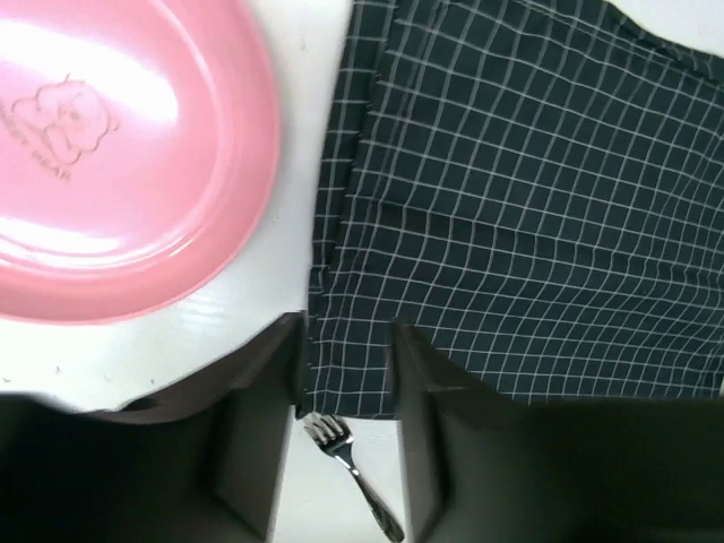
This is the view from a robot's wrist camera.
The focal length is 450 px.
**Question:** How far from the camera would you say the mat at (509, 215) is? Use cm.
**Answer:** 29.8

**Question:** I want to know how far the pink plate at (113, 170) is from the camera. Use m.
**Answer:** 0.224

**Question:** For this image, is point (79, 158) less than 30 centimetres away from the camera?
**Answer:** yes

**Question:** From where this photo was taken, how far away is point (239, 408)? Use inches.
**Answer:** 3.2

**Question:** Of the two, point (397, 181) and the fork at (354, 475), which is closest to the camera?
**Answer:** point (397, 181)

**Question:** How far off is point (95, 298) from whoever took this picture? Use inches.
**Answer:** 9.3

